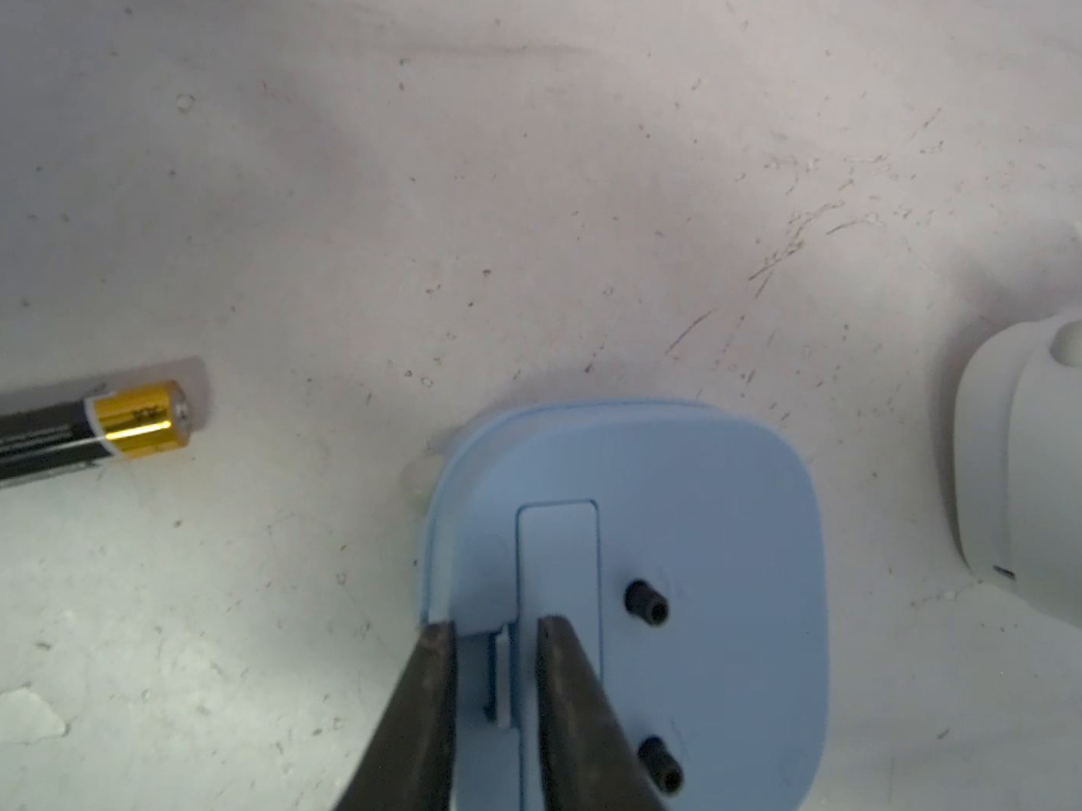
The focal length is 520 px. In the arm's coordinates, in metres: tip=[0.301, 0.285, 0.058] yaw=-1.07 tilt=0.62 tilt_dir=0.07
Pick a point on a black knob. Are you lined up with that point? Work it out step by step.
Black knob: at (644, 599)
Going straight down, the gripper lands at: (495, 645)
Error right in the image ≈ 0.028 m
Error up in the image ≈ 0.006 m
Image right, in the arm's axes = (cos(yaw), sin(yaw)) = (cos(-1.07), sin(-1.07)) = (0.480, -0.877)
Image up, in the arm's axes = (-sin(yaw), cos(yaw)) = (0.877, 0.480)
Move = error right × image right + error up × image up = 0.028 × (0.480, -0.877) + 0.006 × (0.877, 0.480) = (0.019, -0.022) m
Target = tip + move = (0.301, 0.285) + (0.019, -0.022) = (0.320, 0.263) m
Distance to move = √(0.019² + (-0.022)²) = 0.029 m
Lined up (within 0.02 m)? 0.029 ≥ 0.02, so no
